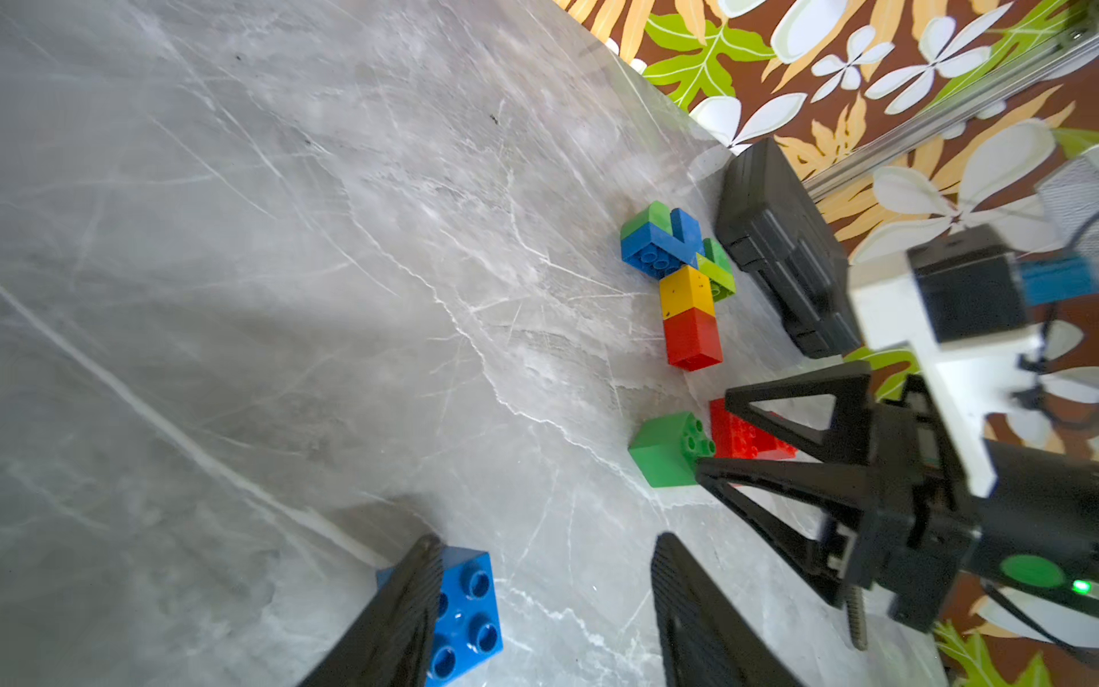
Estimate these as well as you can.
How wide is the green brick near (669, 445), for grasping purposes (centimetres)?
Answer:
Roughly 4.8 cm.
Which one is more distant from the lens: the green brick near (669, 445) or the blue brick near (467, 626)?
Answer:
The green brick.
